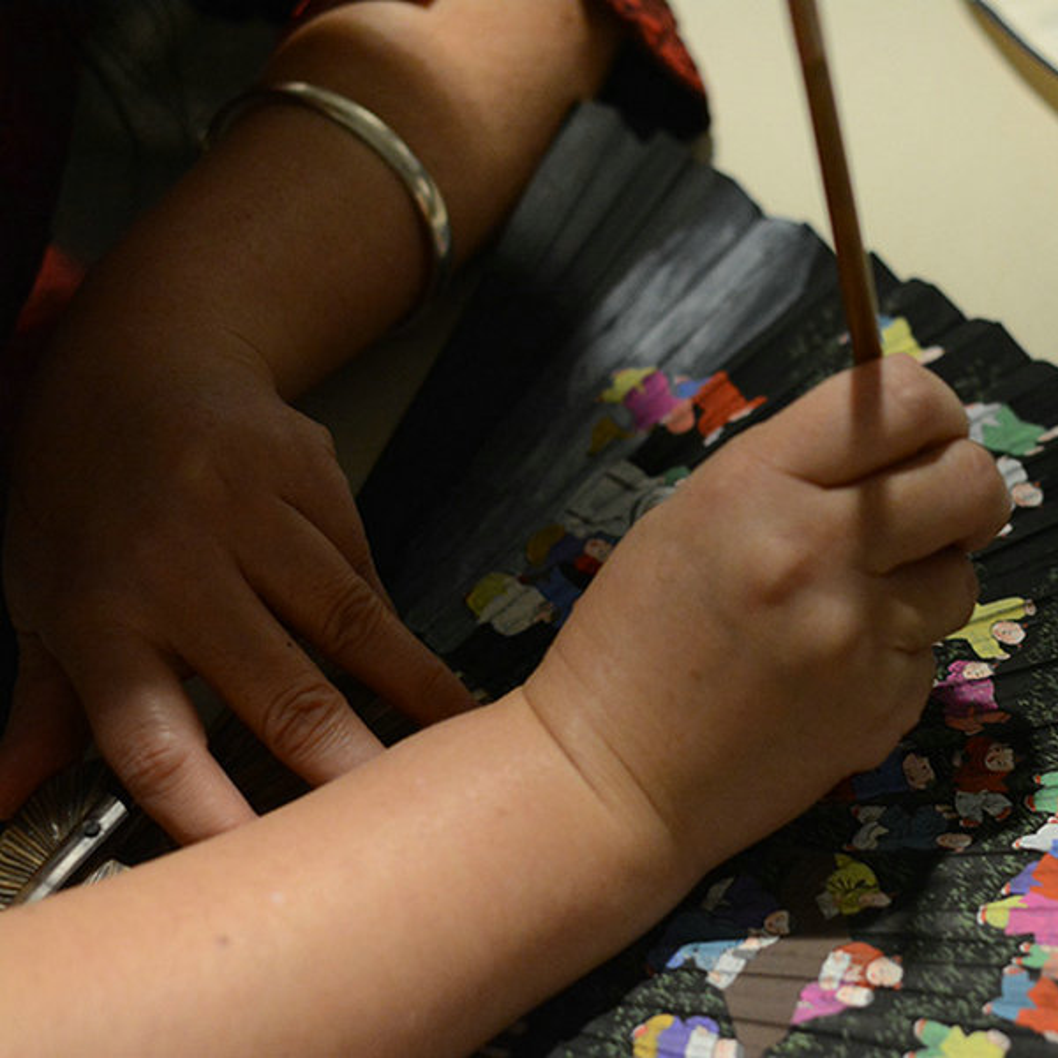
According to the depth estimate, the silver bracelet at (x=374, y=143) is 54.8 cm from the camera.
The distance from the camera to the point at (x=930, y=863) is 43.5 cm.
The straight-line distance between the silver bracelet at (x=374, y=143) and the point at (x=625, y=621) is 18.2 cm.
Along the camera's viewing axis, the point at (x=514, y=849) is 41.8 cm out.
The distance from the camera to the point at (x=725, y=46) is 69.7 cm.
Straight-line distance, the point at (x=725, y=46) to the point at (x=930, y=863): 34.4 cm.
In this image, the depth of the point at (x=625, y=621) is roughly 42.5 cm.
